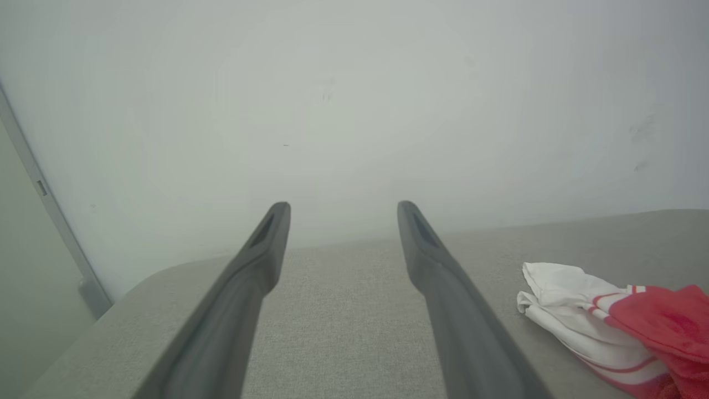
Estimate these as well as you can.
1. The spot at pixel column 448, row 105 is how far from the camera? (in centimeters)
58.6 centimeters
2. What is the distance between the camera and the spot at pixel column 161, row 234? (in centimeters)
69.1 centimeters
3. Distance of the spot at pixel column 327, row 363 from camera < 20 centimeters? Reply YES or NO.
NO
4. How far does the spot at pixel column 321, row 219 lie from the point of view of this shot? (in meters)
0.679 meters
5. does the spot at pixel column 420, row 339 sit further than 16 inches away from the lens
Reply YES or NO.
NO
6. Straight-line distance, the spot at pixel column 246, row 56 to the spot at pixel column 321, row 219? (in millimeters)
396 millimeters
